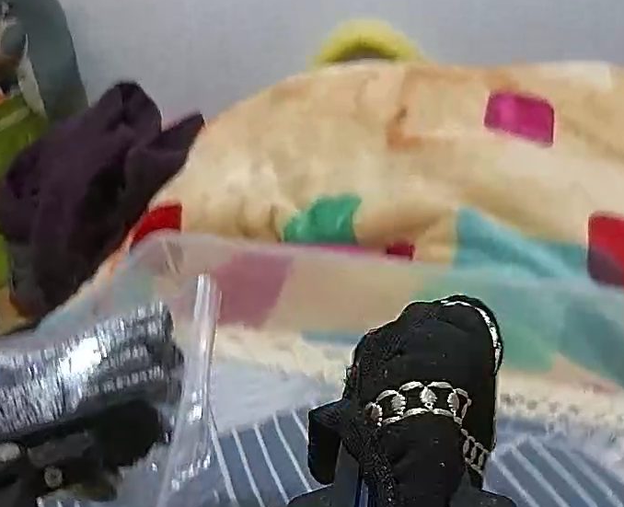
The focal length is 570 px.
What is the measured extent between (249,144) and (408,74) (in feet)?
0.740

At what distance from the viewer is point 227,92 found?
5.238 feet

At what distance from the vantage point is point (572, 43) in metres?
1.266

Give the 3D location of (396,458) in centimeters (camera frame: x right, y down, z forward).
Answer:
(1.5, 3.8, 10.1)

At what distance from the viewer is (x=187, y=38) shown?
1.530 m

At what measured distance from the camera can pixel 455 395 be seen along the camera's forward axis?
0.114 metres

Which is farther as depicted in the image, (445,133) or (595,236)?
(445,133)

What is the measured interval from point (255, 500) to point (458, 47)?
53.71 inches

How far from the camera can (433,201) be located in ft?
1.662

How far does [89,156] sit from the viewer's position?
716mm

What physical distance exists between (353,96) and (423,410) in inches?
25.65

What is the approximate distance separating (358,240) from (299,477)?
32.6 cm

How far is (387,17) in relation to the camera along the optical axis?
137.0cm

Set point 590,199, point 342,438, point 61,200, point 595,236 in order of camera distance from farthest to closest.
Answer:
point 61,200, point 590,199, point 595,236, point 342,438

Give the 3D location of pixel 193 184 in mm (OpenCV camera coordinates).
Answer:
(-145, -85, 684)

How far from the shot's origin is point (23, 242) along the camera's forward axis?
0.855m

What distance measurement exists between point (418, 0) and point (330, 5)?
0.225 m

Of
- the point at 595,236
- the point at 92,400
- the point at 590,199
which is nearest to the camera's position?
the point at 92,400

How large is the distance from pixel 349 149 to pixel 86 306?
46.2 cm

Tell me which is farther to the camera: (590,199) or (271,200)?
(271,200)

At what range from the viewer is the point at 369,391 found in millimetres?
118

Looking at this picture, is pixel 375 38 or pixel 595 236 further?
pixel 375 38

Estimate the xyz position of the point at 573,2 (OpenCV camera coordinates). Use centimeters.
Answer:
(61.8, -64.2, 120.6)
